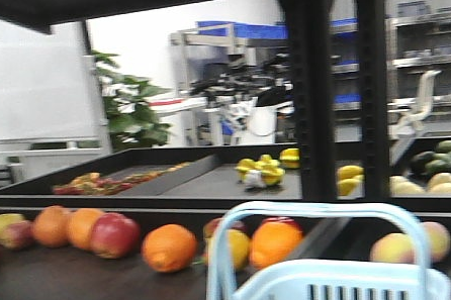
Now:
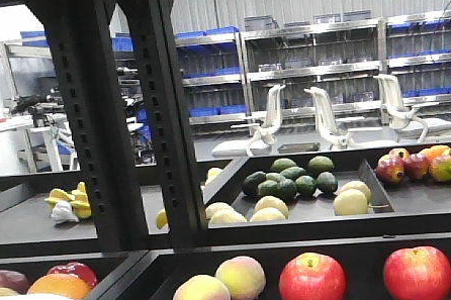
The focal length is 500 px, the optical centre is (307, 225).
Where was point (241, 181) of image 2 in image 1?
[408, 160]
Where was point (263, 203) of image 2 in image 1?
[439, 179]
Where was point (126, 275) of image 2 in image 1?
[330, 229]
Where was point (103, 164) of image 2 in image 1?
[313, 134]
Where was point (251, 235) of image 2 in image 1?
[432, 206]
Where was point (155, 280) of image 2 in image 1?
[351, 236]
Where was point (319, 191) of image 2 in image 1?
out of view
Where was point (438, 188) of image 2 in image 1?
out of view
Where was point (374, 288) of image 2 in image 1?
out of view
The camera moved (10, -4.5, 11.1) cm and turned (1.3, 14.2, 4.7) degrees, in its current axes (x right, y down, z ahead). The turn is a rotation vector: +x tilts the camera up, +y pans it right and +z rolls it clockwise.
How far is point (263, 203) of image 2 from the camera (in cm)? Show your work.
Same point in image 1: (439, 179)
Lens distortion: small
With the camera's turn undone = (439, 179) rotated by (-1.3, -14.2, -4.7) degrees = (309, 186)
Parallax in x = 309 - 263 = 46 px
Pixels from centre = 309 - 307 = 2 px
Depth = (focal length * move right - pixels from centre * move ahead) / parallax = (500 * 10 - 2 * 11.1) / 46 = (5000 - 22.2) / 46 = 4977.8 / 46 = 108.2 cm
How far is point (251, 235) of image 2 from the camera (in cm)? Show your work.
Same point in image 1: (432, 206)
Lens distortion: small
With the camera's turn undone = (432, 206) rotated by (-1.3, -14.2, -4.7) degrees = (304, 213)
Parallax in x = 304 - 251 = 53 px
Pixels from centre = 304 - 307 = -3 px
Depth = (focal length * move right - pixels from centre * move ahead) / parallax = (500 * 10 - (-3) * 11.1) / 53 = (5000 - (-33.3)) / 53 = 5033.3 / 53 = 95.0 cm
